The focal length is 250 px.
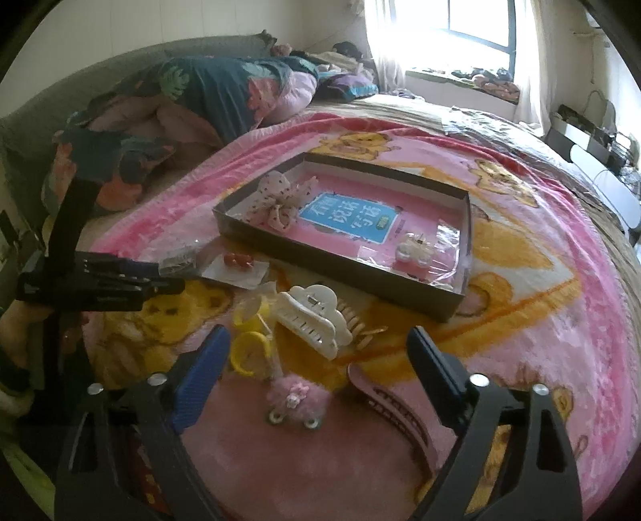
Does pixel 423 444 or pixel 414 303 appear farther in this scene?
pixel 414 303

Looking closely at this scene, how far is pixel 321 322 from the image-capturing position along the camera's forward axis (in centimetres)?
18.1

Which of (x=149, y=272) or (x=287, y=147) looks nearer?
(x=149, y=272)

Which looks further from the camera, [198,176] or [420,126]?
[420,126]

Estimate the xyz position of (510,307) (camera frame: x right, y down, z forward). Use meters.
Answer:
(0.213, 0.050, 0.208)

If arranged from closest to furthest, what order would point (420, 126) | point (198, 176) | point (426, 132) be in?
point (198, 176), point (426, 132), point (420, 126)

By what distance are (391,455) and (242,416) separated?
11.4 cm

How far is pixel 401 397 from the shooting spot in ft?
0.524

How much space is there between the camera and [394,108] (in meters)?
1.012

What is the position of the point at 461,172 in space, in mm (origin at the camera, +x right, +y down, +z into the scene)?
(311, -196, 443)

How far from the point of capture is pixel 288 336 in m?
0.202

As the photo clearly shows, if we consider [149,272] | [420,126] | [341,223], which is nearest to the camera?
[149,272]

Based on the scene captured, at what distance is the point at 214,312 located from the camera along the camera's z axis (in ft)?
0.727

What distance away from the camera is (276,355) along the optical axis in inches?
6.68

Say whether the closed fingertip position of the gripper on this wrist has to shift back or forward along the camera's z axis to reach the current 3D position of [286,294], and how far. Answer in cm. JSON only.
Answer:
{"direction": "forward", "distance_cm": 6.7}

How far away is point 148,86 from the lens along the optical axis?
38.8 centimetres

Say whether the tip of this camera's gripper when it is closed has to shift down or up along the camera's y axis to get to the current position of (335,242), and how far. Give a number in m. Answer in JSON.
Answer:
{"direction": "up", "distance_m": 0.061}

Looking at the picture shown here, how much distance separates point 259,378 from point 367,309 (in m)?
0.115

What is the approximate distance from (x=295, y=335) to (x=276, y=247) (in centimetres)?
10.1

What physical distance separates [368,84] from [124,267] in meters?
1.646

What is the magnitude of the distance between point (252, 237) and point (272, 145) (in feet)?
1.336

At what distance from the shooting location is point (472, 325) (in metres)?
0.201

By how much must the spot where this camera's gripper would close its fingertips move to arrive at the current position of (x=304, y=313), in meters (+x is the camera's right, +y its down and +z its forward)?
(-0.011, 0.002, 0.056)

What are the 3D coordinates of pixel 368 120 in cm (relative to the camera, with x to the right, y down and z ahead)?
(15.5, -43.5, 64.9)

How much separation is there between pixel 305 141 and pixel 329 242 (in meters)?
0.420

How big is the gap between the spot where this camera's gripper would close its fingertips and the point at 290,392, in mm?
51

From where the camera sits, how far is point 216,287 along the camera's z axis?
0.813 ft
